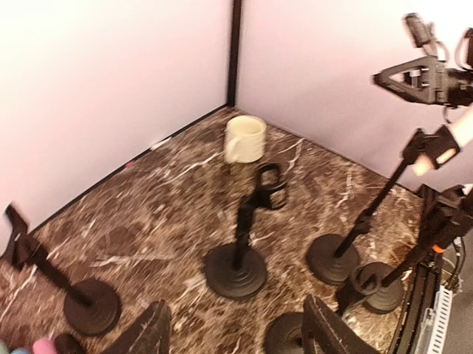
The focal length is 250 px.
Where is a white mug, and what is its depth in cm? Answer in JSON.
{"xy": [250, 136], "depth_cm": 59.7}
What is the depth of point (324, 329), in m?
0.067
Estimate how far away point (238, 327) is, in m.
0.356
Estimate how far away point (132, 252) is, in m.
0.443
